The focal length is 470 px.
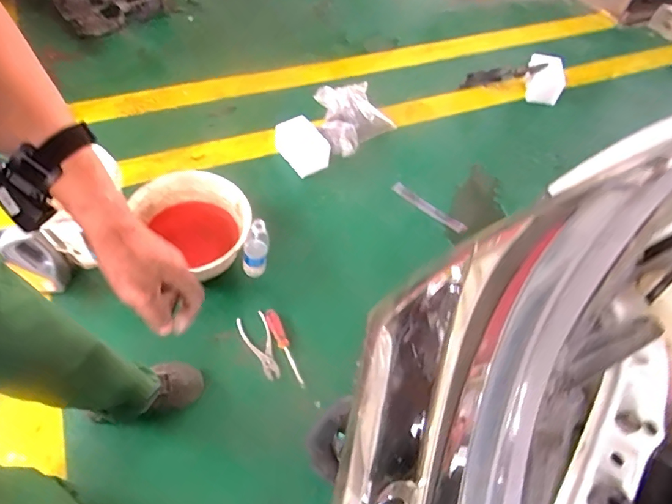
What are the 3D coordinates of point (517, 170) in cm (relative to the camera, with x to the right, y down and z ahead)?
(61.1, -27.7, 164.6)

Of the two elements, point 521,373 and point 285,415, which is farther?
point 285,415

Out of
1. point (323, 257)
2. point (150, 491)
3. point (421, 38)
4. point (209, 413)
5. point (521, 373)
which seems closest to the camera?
point (521, 373)

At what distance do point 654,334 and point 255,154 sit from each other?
128.7 centimetres

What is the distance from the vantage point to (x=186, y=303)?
47.4 cm

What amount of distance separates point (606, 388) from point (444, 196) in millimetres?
1225

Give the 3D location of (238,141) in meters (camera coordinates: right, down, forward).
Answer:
(-0.328, -0.368, 1.546)

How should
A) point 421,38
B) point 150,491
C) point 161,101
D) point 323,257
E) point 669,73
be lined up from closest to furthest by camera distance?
point 150,491
point 323,257
point 161,101
point 669,73
point 421,38

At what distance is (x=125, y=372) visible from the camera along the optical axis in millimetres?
789

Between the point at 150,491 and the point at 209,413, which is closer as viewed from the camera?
the point at 150,491

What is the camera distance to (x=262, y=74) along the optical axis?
6.040ft

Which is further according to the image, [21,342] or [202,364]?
[202,364]

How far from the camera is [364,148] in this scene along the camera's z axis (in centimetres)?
159.7

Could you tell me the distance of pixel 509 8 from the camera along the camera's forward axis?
2.126 m

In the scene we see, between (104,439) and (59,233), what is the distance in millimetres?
494

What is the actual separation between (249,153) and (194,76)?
0.533 m

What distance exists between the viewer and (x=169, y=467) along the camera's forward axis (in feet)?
3.327

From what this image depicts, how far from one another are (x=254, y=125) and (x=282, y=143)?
0.509 ft

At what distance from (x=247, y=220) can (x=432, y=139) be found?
764 mm

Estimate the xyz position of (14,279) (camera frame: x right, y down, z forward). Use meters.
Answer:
(-0.435, 0.037, 0.604)

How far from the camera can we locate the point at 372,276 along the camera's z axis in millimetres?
1363

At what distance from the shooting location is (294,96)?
170.8 cm

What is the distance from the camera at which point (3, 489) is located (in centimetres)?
61.7
